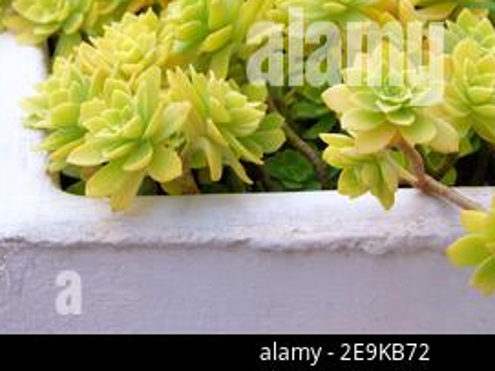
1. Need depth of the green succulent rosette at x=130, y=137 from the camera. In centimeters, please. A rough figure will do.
It's 106 centimeters away.
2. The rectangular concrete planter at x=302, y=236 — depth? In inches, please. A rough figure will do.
I'd say 42 inches.
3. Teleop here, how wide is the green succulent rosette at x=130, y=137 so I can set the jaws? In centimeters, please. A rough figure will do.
I'd estimate 6 centimeters.
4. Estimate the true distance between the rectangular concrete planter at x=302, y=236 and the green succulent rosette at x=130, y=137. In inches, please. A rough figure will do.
They're about 3 inches apart.
